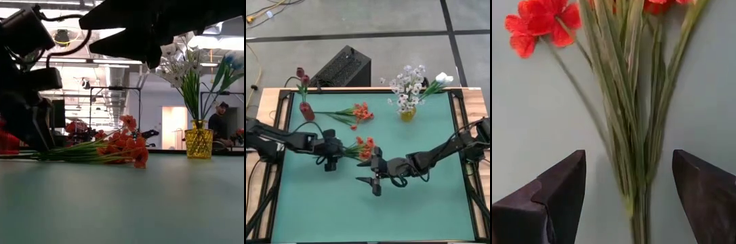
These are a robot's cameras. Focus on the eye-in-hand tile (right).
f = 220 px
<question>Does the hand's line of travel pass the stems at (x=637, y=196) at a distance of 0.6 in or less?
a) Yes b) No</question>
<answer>b</answer>
